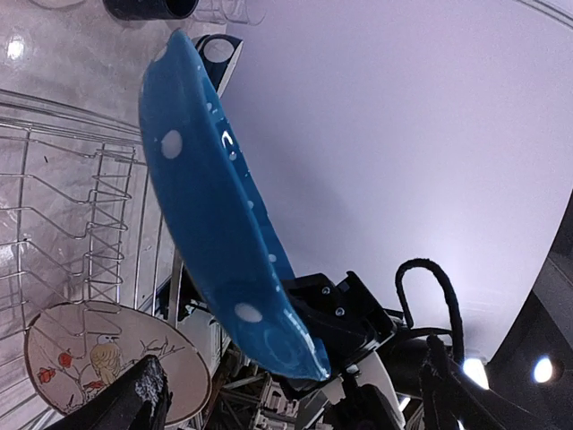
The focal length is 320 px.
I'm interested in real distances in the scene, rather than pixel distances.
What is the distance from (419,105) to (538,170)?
1.187ft

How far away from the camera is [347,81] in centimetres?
63.7

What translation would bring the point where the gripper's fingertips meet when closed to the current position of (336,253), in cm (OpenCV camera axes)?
(12.2, 4.5, 69.4)

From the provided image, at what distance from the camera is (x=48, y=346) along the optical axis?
0.754 feet

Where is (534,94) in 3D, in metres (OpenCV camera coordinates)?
(0.583, -0.286, 0.550)

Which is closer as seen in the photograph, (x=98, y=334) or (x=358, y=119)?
(x=98, y=334)

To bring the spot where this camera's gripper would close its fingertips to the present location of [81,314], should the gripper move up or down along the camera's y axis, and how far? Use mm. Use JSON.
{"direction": "down", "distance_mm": 65}

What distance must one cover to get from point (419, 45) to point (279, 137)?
0.382 m

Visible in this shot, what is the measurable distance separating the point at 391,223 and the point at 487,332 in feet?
1.699

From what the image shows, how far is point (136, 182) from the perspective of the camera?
43.0 centimetres

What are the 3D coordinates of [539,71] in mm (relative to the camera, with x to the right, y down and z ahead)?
(597, -342, 526)

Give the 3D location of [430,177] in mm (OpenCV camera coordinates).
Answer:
(329, -87, 677)

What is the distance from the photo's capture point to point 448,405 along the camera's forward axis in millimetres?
74

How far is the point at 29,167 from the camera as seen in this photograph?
0.233 meters

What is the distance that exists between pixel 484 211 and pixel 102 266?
803mm

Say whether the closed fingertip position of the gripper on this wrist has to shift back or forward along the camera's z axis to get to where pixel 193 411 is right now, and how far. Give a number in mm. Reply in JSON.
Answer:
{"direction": "forward", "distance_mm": 157}

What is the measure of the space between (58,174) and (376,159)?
2.002 ft

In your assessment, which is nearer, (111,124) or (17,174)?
(17,174)

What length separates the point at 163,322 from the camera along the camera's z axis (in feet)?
1.192

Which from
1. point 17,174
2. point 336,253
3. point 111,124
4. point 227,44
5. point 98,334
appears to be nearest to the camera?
point 17,174

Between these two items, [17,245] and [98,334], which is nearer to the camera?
[17,245]

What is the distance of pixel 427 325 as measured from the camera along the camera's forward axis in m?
0.839

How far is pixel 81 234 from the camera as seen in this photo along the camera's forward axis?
32.9 cm

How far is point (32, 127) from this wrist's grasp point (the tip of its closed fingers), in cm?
30.7

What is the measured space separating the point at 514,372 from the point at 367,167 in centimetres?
381.9

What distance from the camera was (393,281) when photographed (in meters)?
0.790

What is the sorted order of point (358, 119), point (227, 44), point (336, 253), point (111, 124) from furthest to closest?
point (336, 253), point (358, 119), point (227, 44), point (111, 124)
